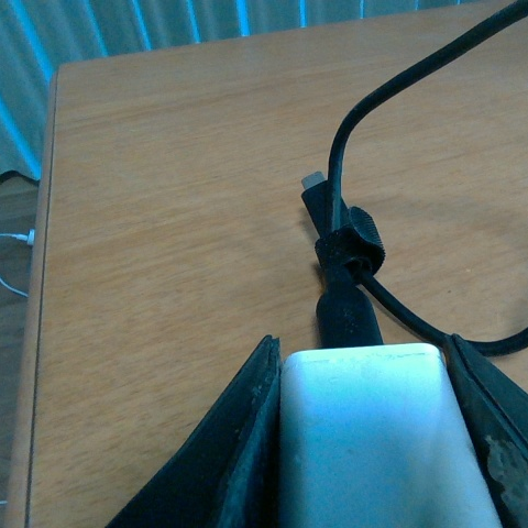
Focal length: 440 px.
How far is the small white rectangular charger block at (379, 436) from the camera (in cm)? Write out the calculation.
True size: about 3.3 cm
Edge pixels: (281, 436), (469, 436)
Size in pixels = 469 - 281 = 188 px
Depth = focal length * true size / size in pixels = 440 * 3.3 / 188 = 7.7 cm
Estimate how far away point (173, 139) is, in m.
0.246
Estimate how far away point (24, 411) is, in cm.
12.0
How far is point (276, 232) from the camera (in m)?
0.176
